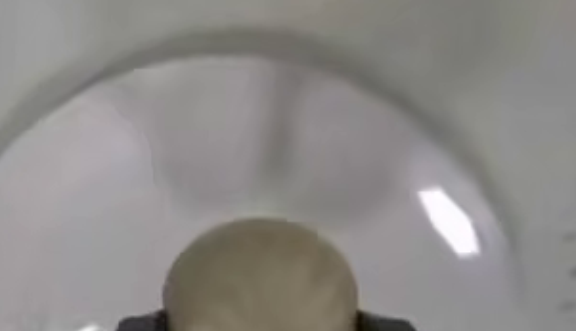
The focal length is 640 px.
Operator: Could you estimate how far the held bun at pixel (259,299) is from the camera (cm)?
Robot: 22.5
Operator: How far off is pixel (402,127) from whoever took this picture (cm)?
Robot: 33.8
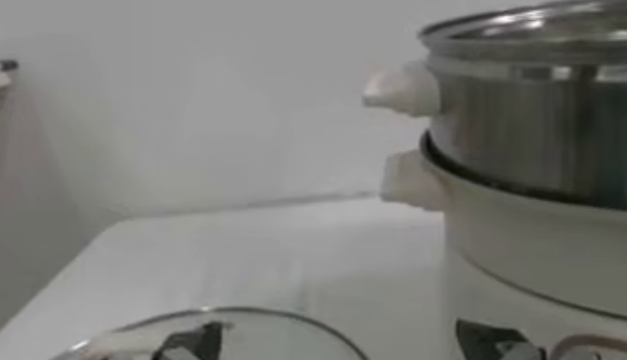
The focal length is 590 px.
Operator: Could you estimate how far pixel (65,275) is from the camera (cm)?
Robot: 64.7
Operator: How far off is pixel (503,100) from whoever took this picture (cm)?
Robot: 28.7
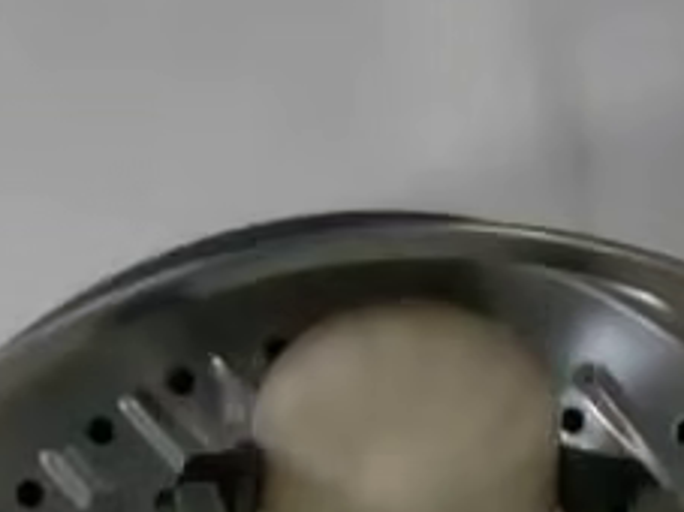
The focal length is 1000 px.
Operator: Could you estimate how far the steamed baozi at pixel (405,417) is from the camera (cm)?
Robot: 22.7
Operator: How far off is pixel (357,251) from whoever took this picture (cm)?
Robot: 18.8
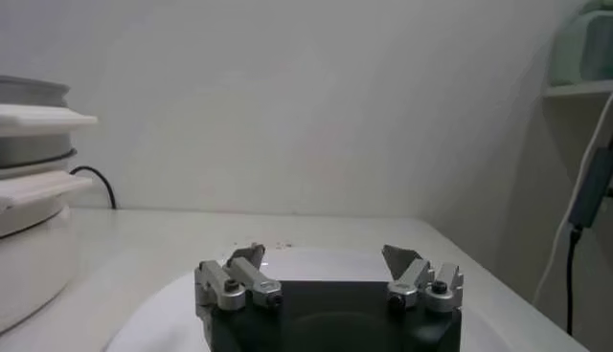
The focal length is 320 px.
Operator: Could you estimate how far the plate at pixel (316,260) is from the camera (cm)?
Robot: 41.3
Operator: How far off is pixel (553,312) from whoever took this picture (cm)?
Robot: 77.8
